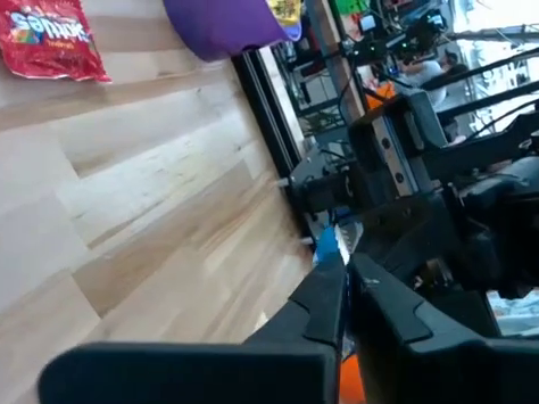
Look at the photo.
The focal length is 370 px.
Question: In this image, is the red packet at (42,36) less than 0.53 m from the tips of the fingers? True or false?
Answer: True.

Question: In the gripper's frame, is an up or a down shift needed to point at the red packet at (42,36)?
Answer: Up.

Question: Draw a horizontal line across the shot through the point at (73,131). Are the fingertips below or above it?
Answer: Below.

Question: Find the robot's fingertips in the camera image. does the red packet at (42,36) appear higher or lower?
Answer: Higher.

